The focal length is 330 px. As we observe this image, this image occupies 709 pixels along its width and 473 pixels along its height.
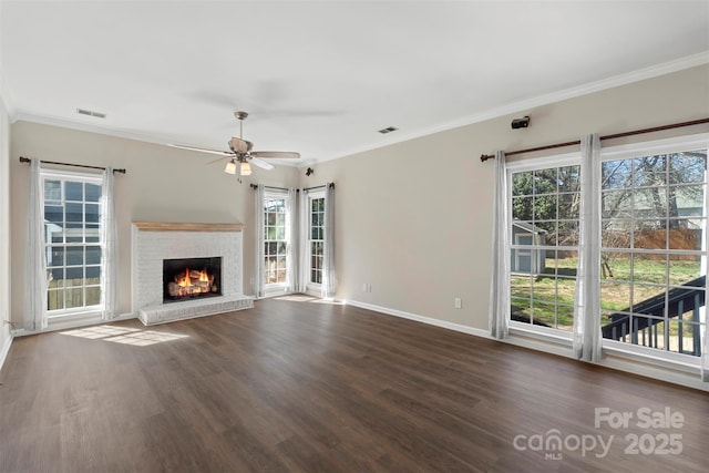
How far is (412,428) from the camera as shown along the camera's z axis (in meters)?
2.33

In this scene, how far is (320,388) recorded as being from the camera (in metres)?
2.91

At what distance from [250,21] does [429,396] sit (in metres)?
3.27

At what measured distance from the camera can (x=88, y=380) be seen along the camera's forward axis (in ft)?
10.1

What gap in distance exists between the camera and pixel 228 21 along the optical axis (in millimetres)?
2451

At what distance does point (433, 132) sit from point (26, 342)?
19.7 ft

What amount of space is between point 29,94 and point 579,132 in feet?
20.1

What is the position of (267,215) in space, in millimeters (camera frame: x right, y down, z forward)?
(-1856, -449, 7051)

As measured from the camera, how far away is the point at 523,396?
110 inches

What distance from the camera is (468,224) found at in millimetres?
4523

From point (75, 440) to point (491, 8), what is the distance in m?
4.05

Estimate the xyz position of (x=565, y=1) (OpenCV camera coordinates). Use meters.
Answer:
(1.44, -1.61, 2.26)

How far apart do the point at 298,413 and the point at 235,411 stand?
19.3 inches

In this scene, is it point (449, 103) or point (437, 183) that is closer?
point (449, 103)

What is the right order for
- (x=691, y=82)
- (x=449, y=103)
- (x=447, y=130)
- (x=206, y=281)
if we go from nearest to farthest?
(x=691, y=82) → (x=449, y=103) → (x=447, y=130) → (x=206, y=281)

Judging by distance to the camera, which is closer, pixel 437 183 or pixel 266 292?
pixel 437 183

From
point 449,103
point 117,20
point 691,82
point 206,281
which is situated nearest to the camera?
point 117,20

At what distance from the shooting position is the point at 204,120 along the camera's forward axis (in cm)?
457

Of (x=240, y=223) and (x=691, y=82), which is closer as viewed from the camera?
(x=691, y=82)

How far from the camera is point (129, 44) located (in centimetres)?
274

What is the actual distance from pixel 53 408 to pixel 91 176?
3.57 m

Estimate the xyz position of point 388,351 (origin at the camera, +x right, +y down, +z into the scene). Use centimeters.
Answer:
(39, 133, 380)

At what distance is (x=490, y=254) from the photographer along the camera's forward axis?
14.1 feet
